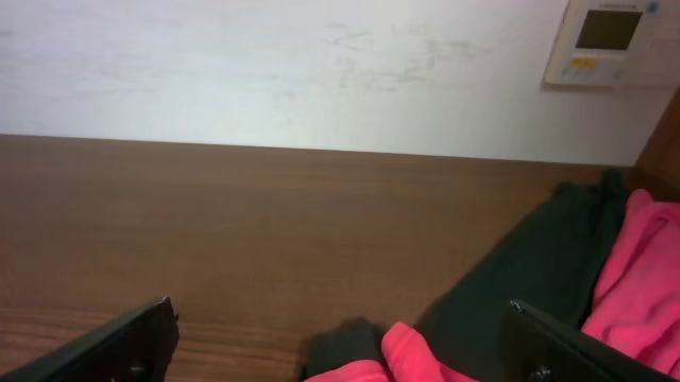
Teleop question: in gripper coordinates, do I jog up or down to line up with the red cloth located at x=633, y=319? down
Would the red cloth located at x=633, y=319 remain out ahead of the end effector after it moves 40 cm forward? no
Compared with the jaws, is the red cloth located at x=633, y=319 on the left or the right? right
